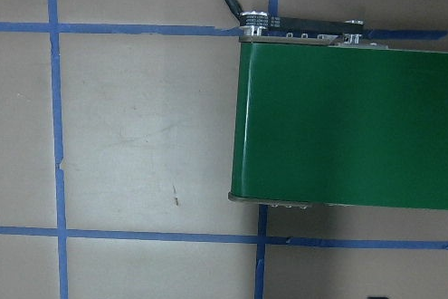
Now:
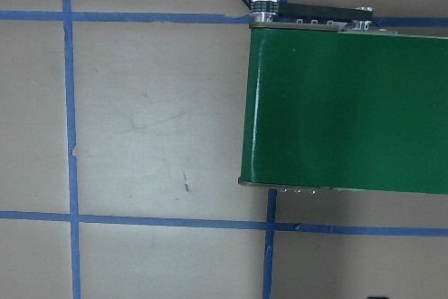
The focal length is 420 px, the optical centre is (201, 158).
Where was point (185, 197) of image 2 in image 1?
[175, 210]
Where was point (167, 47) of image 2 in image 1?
[156, 59]
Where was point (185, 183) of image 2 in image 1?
[175, 197]
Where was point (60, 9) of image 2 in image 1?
[46, 20]
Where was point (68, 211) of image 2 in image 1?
[55, 226]
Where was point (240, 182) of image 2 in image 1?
[230, 197]
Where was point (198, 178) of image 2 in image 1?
[188, 191]
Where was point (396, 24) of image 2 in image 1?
[387, 37]
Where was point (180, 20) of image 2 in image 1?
[169, 32]
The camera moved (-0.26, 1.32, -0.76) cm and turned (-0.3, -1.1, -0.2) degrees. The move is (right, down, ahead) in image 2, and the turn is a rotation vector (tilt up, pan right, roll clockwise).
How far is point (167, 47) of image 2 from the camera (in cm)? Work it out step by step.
Same point in image 1: (156, 59)
Lens distortion: small
Without the rotation = (156, 59) rotated by (0.3, 1.1, 0.2) degrees = (164, 57)
Parallax in y = 57 - 47 = 10 px
Pixels from centre = 57 - 158 = -101 px
Depth = (focal length * move down - pixels from centre * move ahead) / parallax = (420 * 1.32 - (-101) * (-0.76)) / 10 = (554.4 - 76.76) / 10 = 477.64 / 10 = 47.8 cm
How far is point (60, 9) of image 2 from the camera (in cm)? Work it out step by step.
Same point in image 1: (46, 20)
Lens distortion: small
Without the rotation = (46, 20) rotated by (0.3, 1.1, 0.2) degrees = (55, 18)
Parallax in y = 18 - 9 = 9 px, too small to triangulate
Estimated depth ≈ 46.8 cm
